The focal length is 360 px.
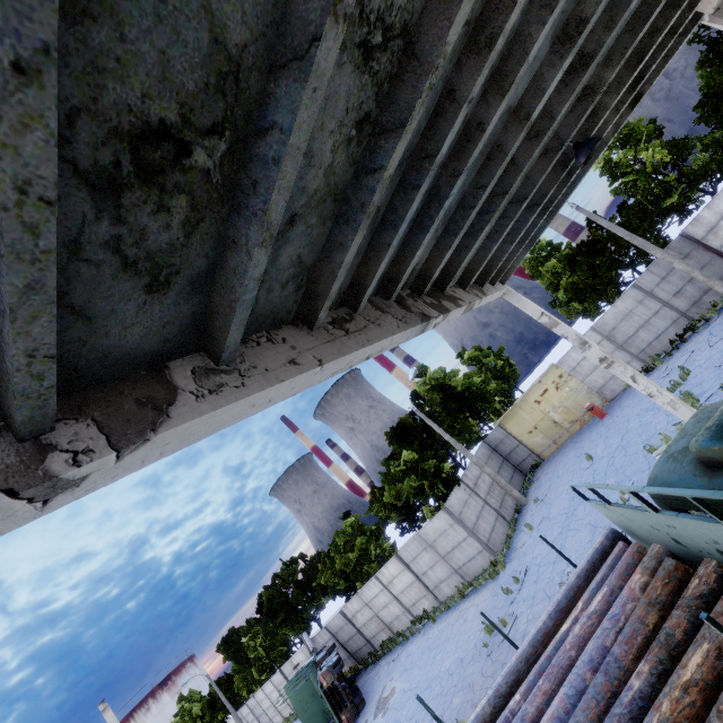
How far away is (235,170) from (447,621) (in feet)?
75.3

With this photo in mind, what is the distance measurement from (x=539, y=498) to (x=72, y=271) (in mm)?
23383

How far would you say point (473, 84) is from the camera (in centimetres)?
342

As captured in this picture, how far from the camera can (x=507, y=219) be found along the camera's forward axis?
7551 mm

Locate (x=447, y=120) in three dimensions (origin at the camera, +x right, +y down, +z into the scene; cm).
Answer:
(86, -241, 362)

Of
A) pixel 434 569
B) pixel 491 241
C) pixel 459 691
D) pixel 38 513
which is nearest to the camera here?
pixel 38 513

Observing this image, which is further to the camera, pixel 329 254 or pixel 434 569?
pixel 434 569

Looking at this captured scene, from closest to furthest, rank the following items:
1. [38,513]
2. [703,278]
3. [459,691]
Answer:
[38,513], [459,691], [703,278]

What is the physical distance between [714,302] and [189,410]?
24.9 m

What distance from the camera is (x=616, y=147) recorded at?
21.1m

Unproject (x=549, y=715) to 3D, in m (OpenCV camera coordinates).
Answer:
(2.00, 3.77, 3.85)

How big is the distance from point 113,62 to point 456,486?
75.6 feet

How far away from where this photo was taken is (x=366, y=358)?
14.9ft

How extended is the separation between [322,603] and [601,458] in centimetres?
3009

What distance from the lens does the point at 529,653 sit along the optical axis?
4.93m

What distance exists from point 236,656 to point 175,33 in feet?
187

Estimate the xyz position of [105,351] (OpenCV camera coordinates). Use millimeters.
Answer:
(-1609, -60, 2273)

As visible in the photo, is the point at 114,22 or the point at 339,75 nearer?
the point at 114,22

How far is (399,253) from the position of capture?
542 centimetres

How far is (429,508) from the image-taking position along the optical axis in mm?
22953

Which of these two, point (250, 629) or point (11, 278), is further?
point (250, 629)

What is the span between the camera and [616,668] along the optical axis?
3555 millimetres

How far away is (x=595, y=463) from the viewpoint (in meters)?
17.4
